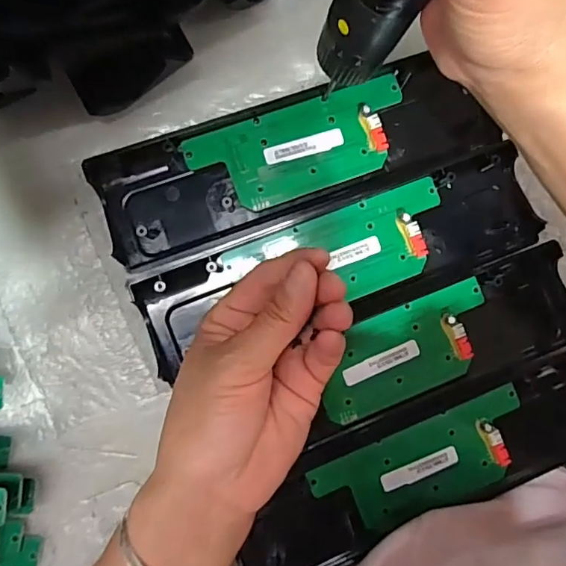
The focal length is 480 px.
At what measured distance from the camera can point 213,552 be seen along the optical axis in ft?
0.734

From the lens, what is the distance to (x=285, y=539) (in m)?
0.299

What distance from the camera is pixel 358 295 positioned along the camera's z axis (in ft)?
0.970

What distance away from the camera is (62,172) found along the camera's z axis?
0.300m

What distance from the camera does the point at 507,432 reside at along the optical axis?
0.983 feet

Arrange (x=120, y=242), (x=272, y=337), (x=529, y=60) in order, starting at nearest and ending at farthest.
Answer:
(x=529, y=60), (x=272, y=337), (x=120, y=242)

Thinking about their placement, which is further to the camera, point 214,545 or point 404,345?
point 404,345

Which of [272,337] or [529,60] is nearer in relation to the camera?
[529,60]

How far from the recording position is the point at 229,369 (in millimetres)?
208

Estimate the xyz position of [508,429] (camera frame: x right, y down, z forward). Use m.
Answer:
(0.143, 0.092, 0.300)

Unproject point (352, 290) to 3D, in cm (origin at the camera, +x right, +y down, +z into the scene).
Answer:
(4.3, 0.4, 29.5)

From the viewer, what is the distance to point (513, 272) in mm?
311

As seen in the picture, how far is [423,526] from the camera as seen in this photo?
26.8 cm

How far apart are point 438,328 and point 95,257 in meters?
0.214

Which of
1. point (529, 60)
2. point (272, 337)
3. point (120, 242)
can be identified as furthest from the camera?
point (120, 242)

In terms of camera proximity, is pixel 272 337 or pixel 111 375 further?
pixel 111 375

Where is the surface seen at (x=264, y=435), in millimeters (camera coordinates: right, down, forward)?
(-7, 68, 223)

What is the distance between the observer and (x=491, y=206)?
0.985 ft

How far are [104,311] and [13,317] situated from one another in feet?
0.167

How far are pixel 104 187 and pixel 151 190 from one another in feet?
0.087

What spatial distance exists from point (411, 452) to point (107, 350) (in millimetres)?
193

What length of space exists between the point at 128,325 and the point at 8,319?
0.219 ft

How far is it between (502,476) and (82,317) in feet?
0.891
